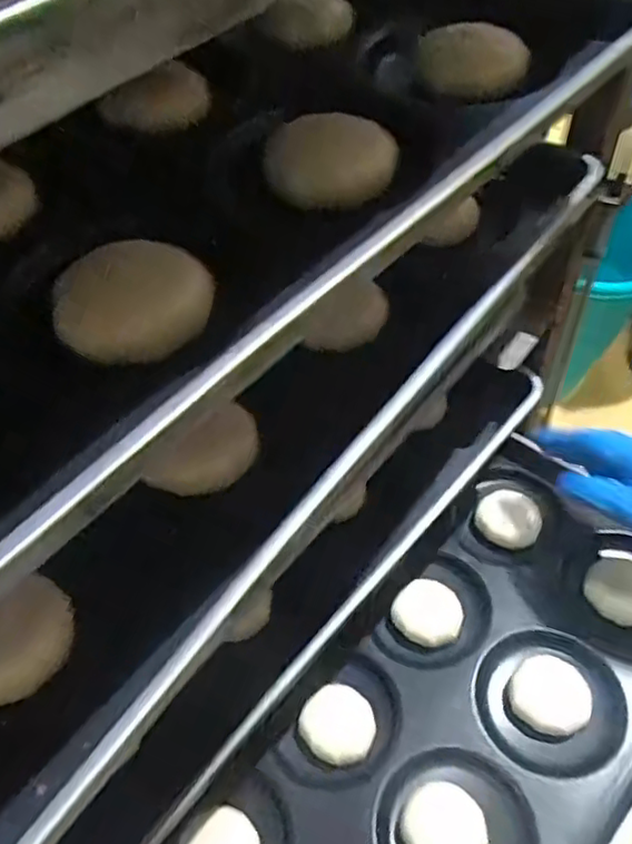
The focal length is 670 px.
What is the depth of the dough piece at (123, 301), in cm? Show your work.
Opposite edges: (51, 299), (214, 299)
True size ≈ 6.1 cm
Apparent size = 214 - 51 = 163 px
Depth = focal length · true size / apparent size = 670 · 6.1 / 163 = 25.1 cm
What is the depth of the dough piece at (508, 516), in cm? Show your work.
Opposite edges: (473, 519), (542, 519)
True size ≈ 6.2 cm
Apparent size = 542 - 473 = 69 px
Depth = focal length · true size / apparent size = 670 · 6.2 / 69 = 60.2 cm
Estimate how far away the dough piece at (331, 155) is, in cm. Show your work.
Opposite edges: (263, 160), (398, 160)
True size ≈ 6.0 cm
Apparent size = 398 - 263 = 135 px
Depth = focal length · true size / apparent size = 670 · 6.0 / 135 = 29.8 cm
